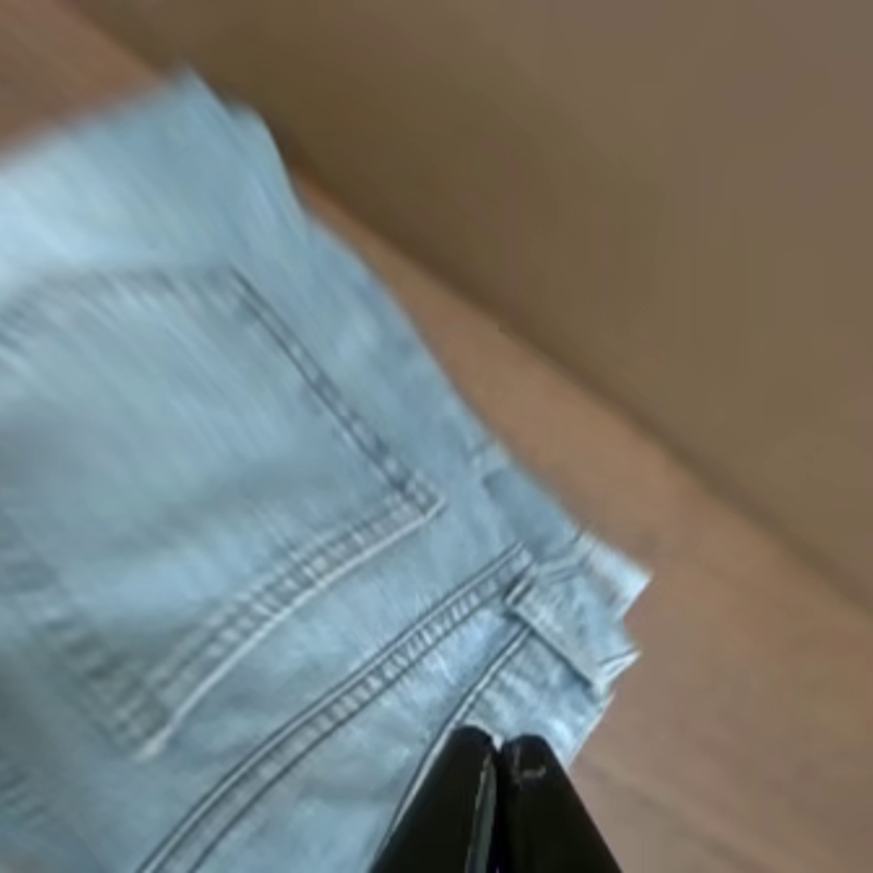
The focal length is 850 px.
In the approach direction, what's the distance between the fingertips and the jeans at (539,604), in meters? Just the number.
0.189
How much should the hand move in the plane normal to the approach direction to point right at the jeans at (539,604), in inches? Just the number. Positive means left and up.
-0.5, -4.4
